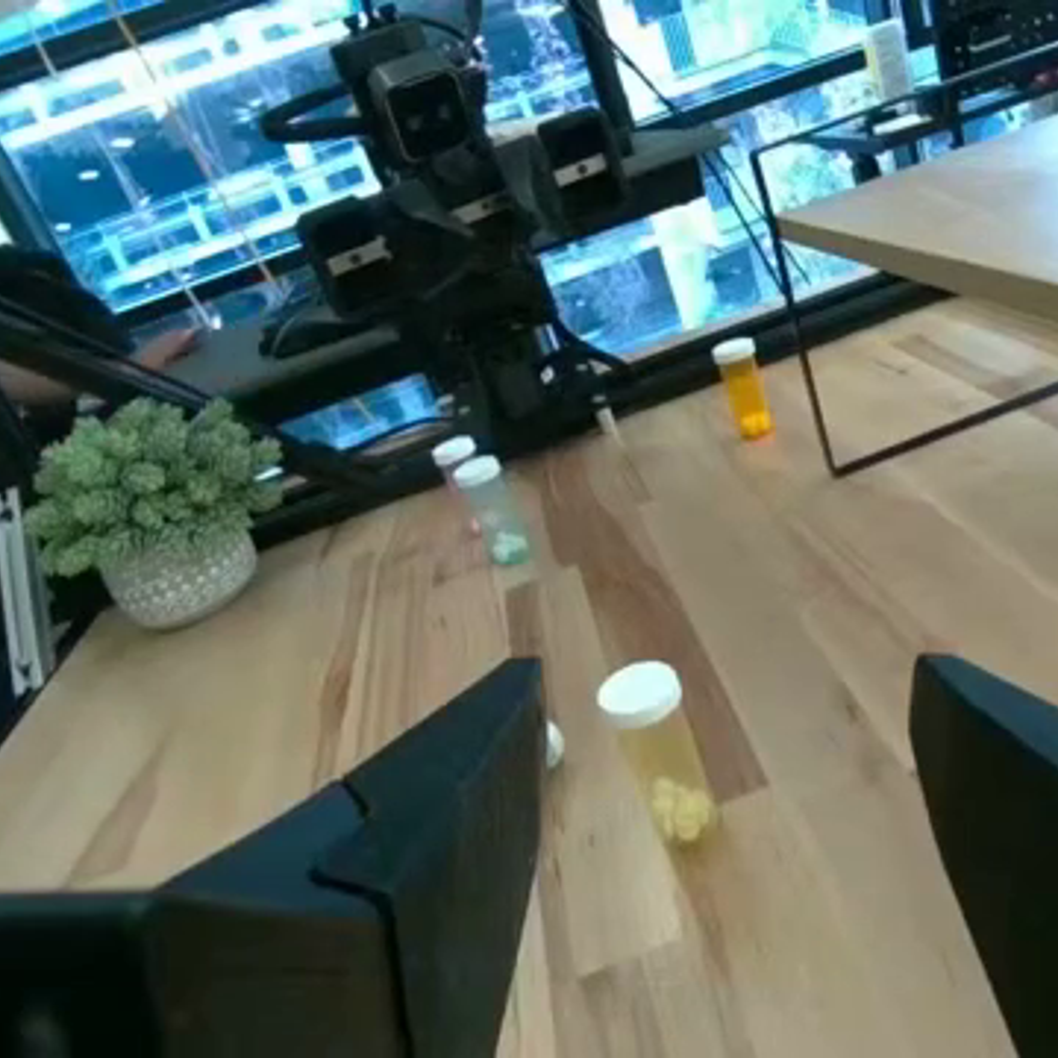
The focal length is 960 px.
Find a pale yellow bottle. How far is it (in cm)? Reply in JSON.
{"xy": [639, 695], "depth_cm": 30.4}
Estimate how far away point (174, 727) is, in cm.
51.3
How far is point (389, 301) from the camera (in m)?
0.542
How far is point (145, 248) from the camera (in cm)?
340.9
